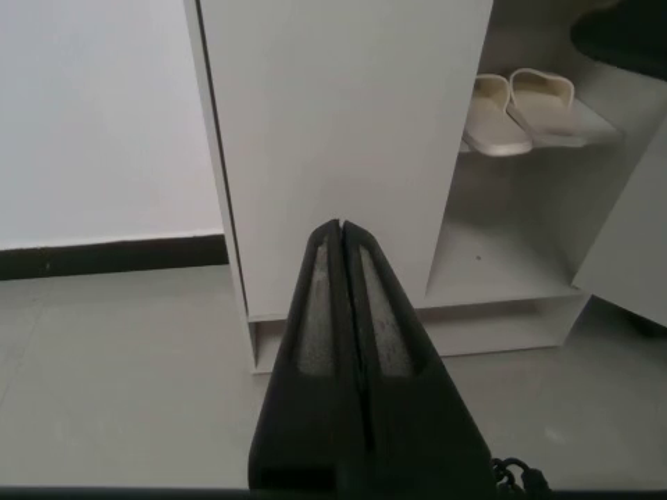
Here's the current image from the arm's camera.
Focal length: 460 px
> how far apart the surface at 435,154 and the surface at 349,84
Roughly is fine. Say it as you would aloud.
Thirteen centimetres.
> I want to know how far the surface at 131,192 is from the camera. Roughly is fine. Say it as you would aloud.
Eighty-one centimetres.
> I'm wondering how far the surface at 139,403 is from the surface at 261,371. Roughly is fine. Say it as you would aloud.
Twenty centimetres.
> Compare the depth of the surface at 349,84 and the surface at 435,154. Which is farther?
The surface at 435,154.
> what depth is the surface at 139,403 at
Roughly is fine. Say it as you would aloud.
Seventy-two centimetres.
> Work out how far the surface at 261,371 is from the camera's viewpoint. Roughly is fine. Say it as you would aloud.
Seventy-four centimetres.
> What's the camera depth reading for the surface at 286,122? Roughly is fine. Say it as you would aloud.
Forty-five centimetres.
